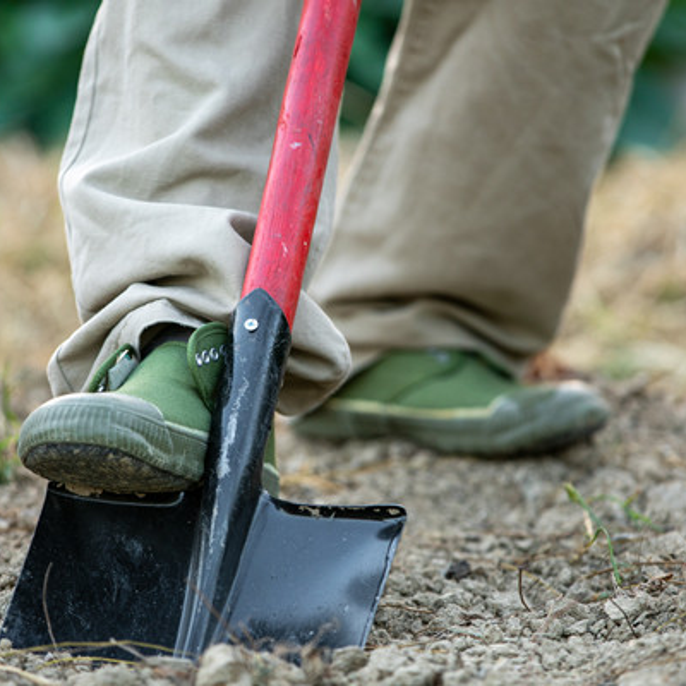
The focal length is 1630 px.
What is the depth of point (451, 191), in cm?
120.8
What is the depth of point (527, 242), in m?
1.205
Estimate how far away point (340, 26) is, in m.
0.923
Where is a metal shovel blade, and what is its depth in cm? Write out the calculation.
Pixel: (206, 544)
Edges: (0, 633), (398, 506)
Span in pixels = √((398 - 0)² + (633 - 506)²) = 418 px
Physical span ≈ 22.8 cm
Depth = focal length · physical span / span in pixels = 1630 · 22.8 / 418 = 88.9 cm
